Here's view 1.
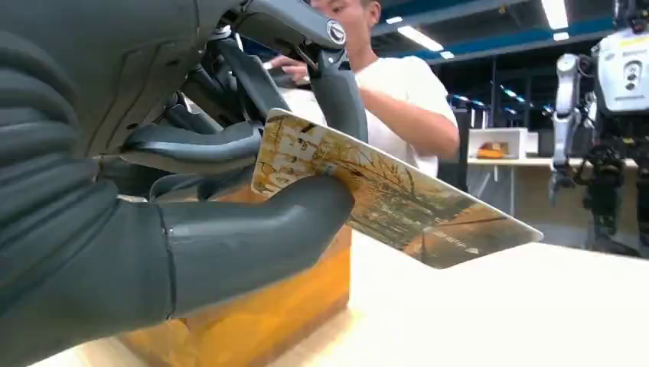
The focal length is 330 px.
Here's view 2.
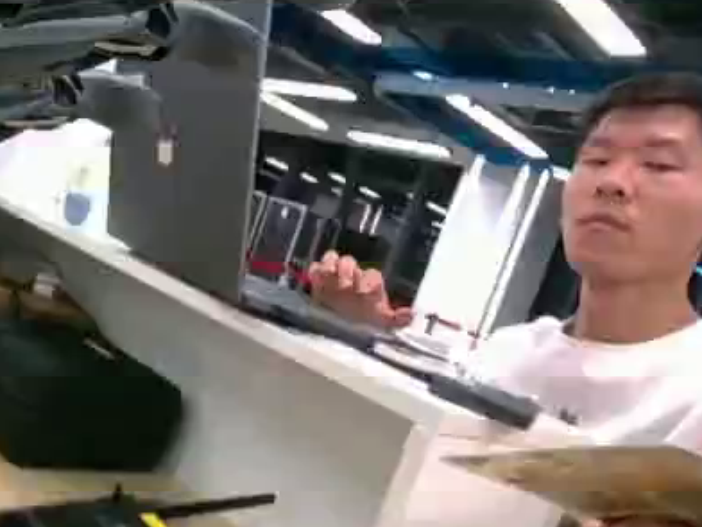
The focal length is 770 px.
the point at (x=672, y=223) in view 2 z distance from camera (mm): 752
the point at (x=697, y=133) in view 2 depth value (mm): 757
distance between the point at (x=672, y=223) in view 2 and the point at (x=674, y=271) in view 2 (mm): 49
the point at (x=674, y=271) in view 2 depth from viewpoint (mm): 767
